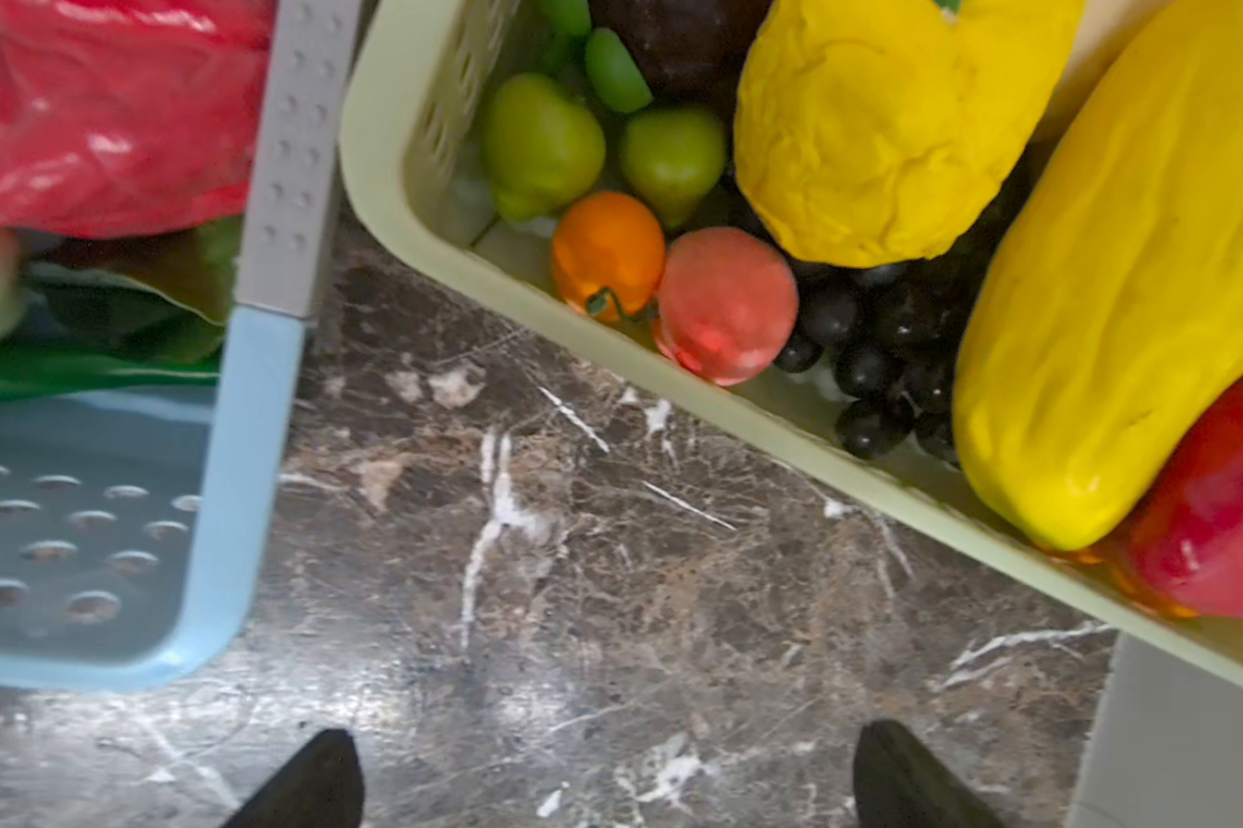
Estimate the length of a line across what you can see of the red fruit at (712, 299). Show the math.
Real size ≈ 3.7 cm
Edge pixels: (663, 276), (788, 335)
Apparent size = √((788 − 663)² + (335 − 276)²) = 138 px
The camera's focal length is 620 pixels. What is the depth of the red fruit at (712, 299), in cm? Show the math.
Distance from the camera = focal length × real size ÷ apparent size = 620 × 3.7 ÷ 138 = 16.6 cm
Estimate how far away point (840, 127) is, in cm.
12.4
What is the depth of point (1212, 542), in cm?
14.4
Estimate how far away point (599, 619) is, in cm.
21.9
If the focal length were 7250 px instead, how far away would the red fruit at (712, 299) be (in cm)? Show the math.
Distance from the camera = focal length × real size ÷ apparent size = 7250 × 3.7 ÷ 138 = 194.4 cm
